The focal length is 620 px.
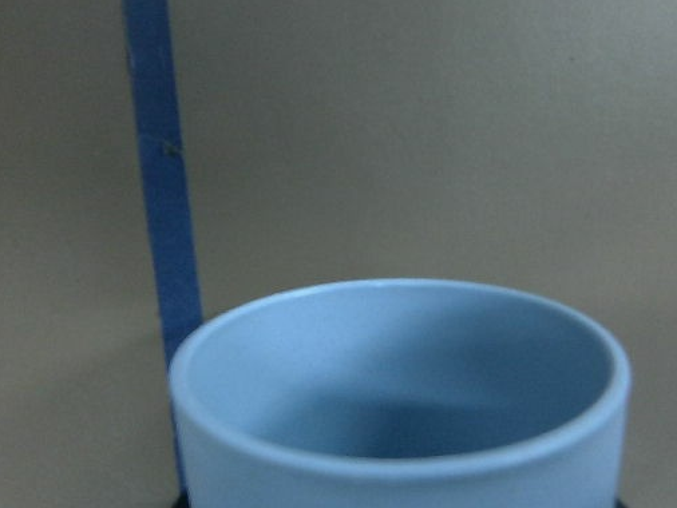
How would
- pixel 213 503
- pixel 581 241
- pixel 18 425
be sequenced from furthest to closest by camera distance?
pixel 581 241 → pixel 18 425 → pixel 213 503

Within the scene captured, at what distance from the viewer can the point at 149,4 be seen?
0.147 m

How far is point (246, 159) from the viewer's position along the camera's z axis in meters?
0.155

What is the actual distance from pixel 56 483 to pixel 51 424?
0.015m

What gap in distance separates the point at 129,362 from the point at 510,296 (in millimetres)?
100

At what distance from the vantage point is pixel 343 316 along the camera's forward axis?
16.1 centimetres

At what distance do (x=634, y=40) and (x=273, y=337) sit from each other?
0.421 feet

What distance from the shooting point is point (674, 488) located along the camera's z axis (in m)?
0.192

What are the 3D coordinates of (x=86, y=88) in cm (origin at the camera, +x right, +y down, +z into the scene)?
(-5.9, -3.9, 14.6)

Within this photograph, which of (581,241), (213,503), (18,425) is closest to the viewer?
(213,503)

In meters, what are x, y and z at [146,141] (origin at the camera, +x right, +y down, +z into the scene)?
(-0.047, -0.027, 0.151)

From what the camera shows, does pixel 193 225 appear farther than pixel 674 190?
No

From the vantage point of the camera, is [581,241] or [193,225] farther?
[581,241]

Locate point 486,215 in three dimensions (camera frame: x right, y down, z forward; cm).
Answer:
(4.0, -1.0, 17.0)

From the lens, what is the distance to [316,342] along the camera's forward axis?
16.1cm

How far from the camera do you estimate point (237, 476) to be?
0.111 meters

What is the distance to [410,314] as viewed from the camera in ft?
0.534

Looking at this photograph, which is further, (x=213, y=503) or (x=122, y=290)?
(x=122, y=290)

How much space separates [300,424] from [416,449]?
32 millimetres

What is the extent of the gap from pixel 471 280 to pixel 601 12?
0.081 m

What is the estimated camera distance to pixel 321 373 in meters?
0.161

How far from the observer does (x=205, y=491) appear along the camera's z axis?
0.118m
